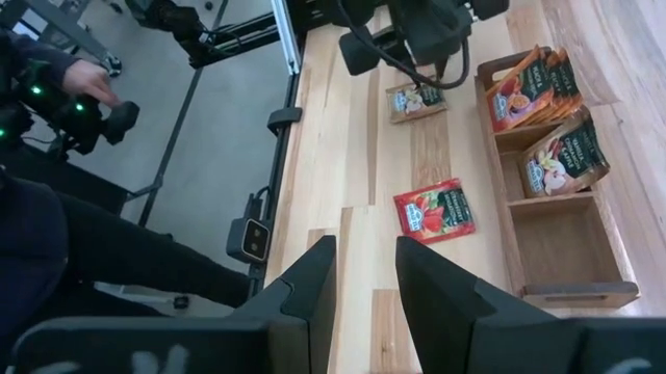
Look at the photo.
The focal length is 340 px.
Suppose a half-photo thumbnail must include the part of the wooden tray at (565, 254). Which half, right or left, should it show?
right

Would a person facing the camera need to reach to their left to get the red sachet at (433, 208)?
yes

